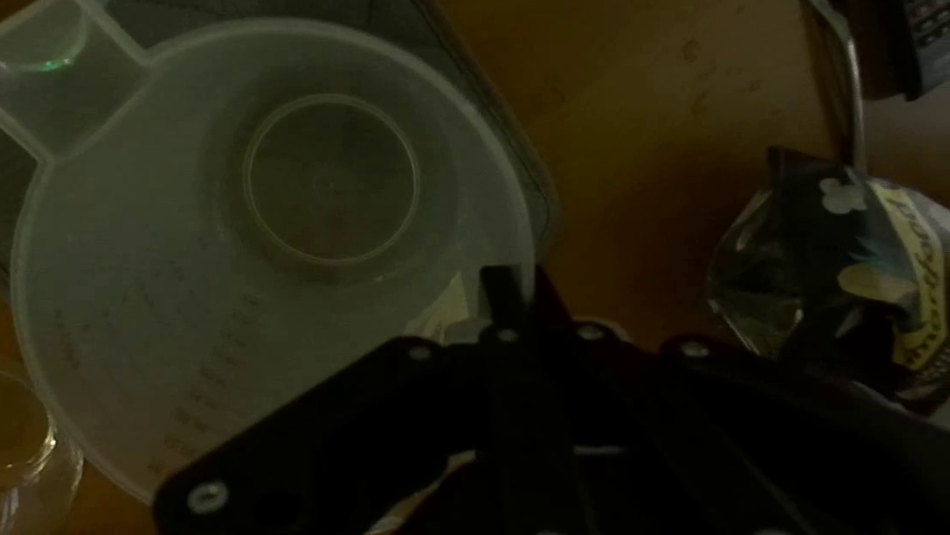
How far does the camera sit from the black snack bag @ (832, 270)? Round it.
Looking through the camera, the black snack bag @ (832, 270) is about 25 centimetres away.
